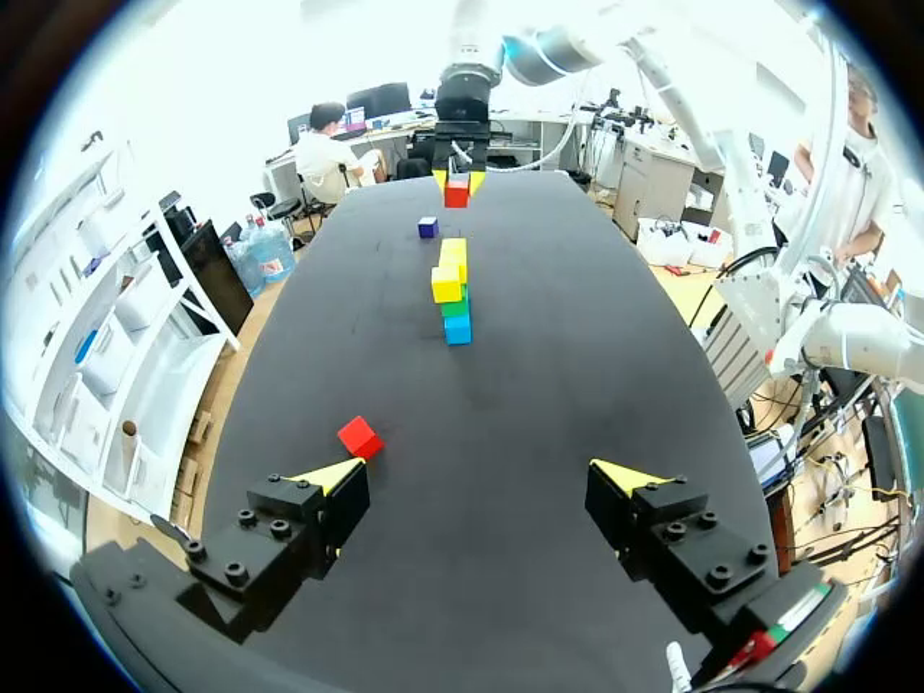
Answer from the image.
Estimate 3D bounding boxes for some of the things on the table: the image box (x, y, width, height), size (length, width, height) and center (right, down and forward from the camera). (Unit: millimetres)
1. blue cube: [443, 313, 29, 32], [31, 15, 34], [-4, -18, 371] mm

